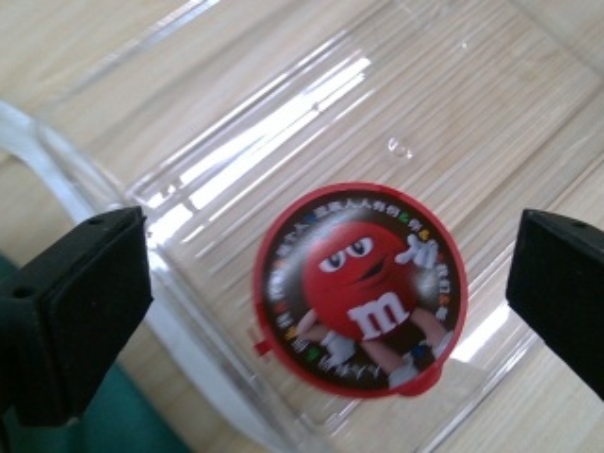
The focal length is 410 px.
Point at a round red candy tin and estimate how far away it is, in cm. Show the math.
Location: (359, 282)
Edges: (359, 184), (359, 397)
Span in pixels = 397 − 184 = 213 px
Actual span ≈ 6.3 cm
Depth = focal length × actual span ÷ span in pixels = 410 × 6.3 ÷ 213 = 12.1 cm
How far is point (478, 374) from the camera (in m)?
0.193
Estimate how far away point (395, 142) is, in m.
0.221
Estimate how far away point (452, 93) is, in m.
0.229
